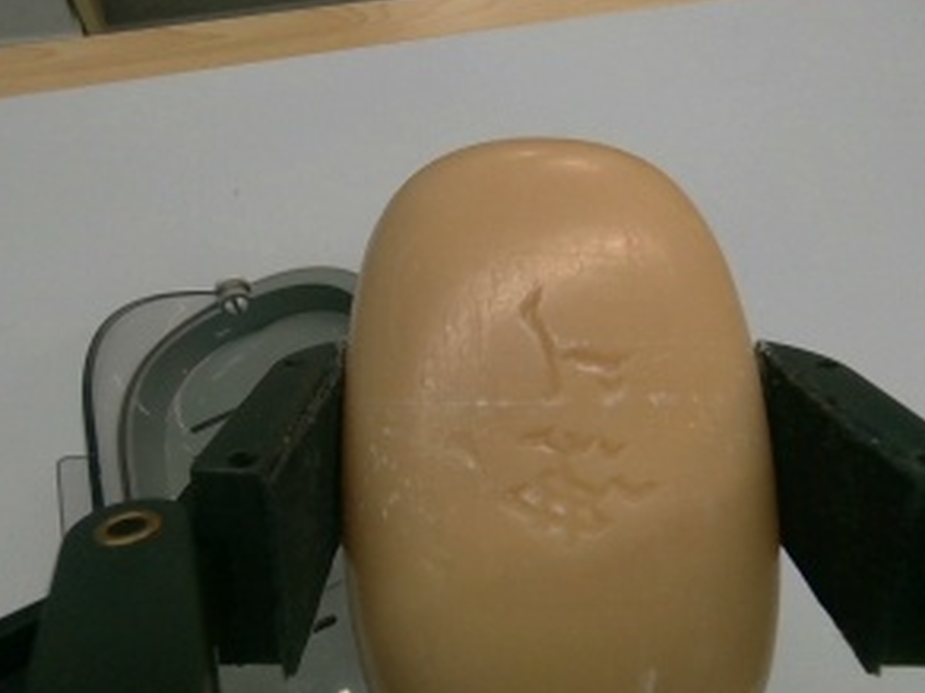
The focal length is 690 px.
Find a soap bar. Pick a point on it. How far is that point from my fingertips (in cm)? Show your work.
Where the fingertips would meet: pixel (537, 397), depth ≈ 11.4 cm
Soap bar: pixel (559, 501), depth ≈ 7.8 cm
Ahead = object depth − fingertip depth = 7.8 − 11.4 = -3.6 cm
Right of the fingertips ≈ 0.0 cm
Down from the fingertips ≈ 1.0 cm
Straight-line distance = √(ahead² + right² + down²) = √((-3.6)² + 0.0² + 1.0²) = 3.7 cm
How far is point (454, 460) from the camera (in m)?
0.081
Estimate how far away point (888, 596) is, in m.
0.070
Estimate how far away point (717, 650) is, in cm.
7.7
